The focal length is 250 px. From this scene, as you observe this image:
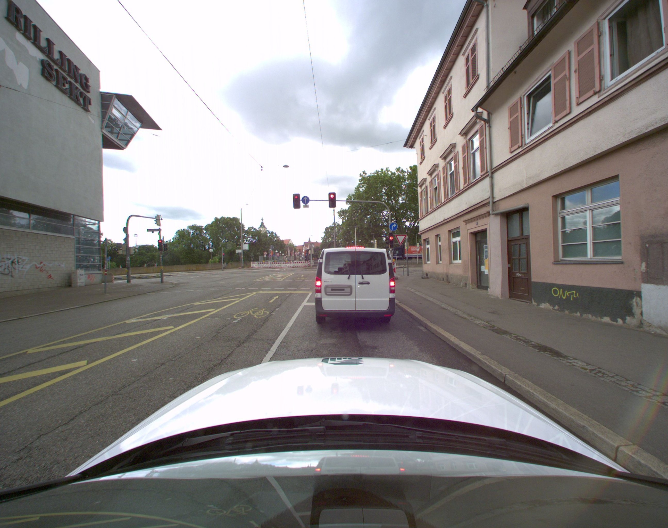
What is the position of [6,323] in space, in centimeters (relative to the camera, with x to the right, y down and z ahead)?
(-972, 177, 731)

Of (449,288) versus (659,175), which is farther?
(449,288)

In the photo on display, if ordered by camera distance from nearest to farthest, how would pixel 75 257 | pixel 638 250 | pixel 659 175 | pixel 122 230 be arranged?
pixel 659 175 < pixel 638 250 < pixel 75 257 < pixel 122 230

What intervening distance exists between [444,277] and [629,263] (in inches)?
381

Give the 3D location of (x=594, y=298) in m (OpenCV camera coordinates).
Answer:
(5.90, 0.82, 5.75)

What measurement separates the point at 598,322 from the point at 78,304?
17255mm

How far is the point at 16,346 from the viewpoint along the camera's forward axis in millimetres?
4865

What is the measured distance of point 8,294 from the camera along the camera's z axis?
498 inches

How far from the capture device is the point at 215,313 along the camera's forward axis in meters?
7.46

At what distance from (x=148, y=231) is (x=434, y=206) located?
65.6ft

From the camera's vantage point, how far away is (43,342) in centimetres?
501

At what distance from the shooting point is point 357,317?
5.65m

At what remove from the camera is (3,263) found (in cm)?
1255

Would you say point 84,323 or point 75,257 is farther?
point 75,257

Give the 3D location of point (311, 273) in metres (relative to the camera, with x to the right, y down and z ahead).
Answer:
(-2.85, 1.10, 25.85)

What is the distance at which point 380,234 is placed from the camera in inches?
1935

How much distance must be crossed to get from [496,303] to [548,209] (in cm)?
307

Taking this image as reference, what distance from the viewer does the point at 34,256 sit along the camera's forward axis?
14103 millimetres

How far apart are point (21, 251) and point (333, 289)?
18.7 metres

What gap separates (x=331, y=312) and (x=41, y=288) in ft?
63.4

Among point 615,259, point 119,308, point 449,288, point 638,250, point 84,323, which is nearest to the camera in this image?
point 638,250

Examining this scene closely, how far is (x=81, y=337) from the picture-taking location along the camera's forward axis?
206 inches

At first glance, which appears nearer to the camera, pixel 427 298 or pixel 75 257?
pixel 427 298
